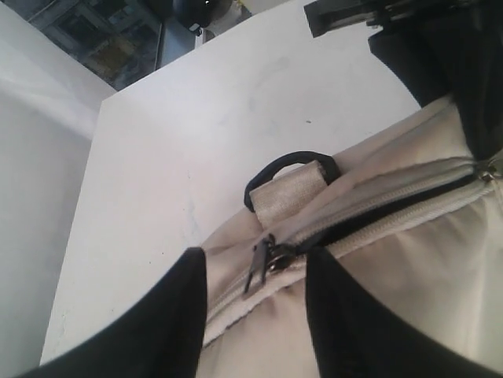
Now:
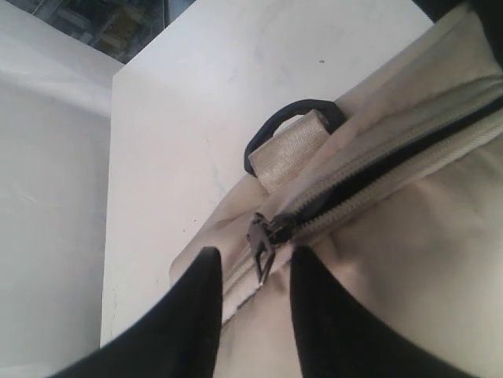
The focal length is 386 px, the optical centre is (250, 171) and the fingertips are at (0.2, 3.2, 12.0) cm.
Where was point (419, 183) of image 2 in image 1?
[399, 234]
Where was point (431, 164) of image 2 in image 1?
[411, 221]
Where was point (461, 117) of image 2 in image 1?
[438, 185]
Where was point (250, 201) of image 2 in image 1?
[244, 233]
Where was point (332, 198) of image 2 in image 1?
[326, 237]
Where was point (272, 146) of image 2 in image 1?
[273, 186]
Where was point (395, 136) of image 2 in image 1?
[386, 192]
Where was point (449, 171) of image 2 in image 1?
[423, 228]
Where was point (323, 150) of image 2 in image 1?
[322, 195]
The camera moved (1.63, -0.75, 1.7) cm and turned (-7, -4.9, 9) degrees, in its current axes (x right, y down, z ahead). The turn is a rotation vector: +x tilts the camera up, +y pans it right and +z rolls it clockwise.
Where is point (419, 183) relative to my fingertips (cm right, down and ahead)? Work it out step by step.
In image 1: (399, 234)
Lens distortion: small
Corrected for the turn = (399, 234) rotated by (7, 4.9, -9) degrees = (441, 161)
Parallax in x = 441 − 419 = 22 px
Pixels from centre = 441 − 250 = 191 px
Depth = (focal length × move right − pixels from centre × move ahead) ÷ parallax = (386 × 1.63 − 191 × 1.7) ÷ 22 = (629.18 − 324.7) ÷ 22 = 304.48 ÷ 22 = 13.8 cm
Right of the camera = (x − centre x) × depth ÷ focal length = (419 − 250) × 13.8 ÷ 386 = 6.0 cm
Down from the camera = (y − centre y) × depth ÷ focal length = (183 − 171) × 13.8 ÷ 386 = 0.4 cm
Offset = (right, down, depth) − fingertips = (6.0, 0.4, 13.8) − (0.2, 3.2, 12.0) = (5.8, -2.8, 1.8) cm
Would closing now pinch that exact spot? no
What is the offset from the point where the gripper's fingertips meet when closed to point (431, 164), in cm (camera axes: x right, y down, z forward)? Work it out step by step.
In image 1: (411, 221)
Lens distortion: small
Corrected for the turn = (411, 221) rotated by (7, 4.9, -9) degrees = (453, 145)
Parallax in x = 453 − 431 = 22 px
Pixels from centre = 453 − 250 = 203 px
Depth = (focal length × move right − pixels from centre × move ahead) ÷ parallax = (386 × 1.63 − 203 × 1.7) ÷ 22 = (629.18 − 345.1) ÷ 22 = 284.08 ÷ 22 = 12.9 cm
Right of the camera = (x − centre x) × depth ÷ focal length = (431 − 250) × 12.9 ÷ 386 = 6.0 cm
Down from the camera = (y − centre y) × depth ÷ focal length = (164 − 171) × 12.9 ÷ 386 = -0.2 cm
Offset = (right, down, depth) − fingertips = (6.0, -0.2, 12.9) − (0.2, 3.2, 12.0) = (5.8, -3.4, 0.9) cm
Would closing now pinch that exact spot? no
